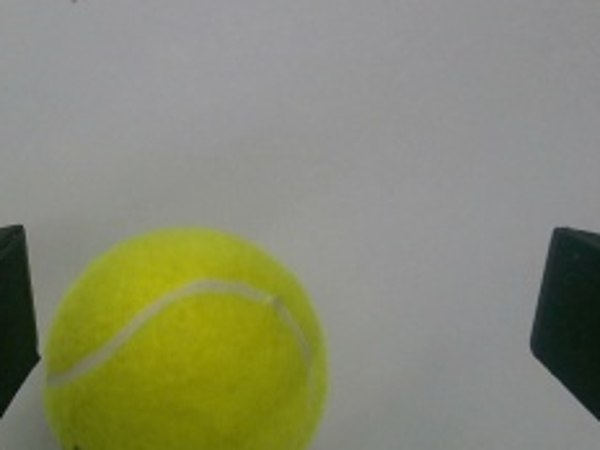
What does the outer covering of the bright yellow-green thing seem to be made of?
Fuzzy felt
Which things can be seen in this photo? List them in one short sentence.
There is a tennis ball on a plain pale grey surface, with a dark gripper finger at each side.
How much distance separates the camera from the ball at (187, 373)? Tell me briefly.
About 10.3 cm.
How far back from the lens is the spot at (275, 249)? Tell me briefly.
19.1 cm from the camera.
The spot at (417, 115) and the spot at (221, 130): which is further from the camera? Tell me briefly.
The more distant is the spot at (417, 115).
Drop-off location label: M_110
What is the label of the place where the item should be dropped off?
M_110
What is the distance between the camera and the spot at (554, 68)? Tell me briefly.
The camera is 27.4 cm from the spot at (554, 68).
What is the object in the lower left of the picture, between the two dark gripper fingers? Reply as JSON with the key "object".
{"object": "tennis ball"}
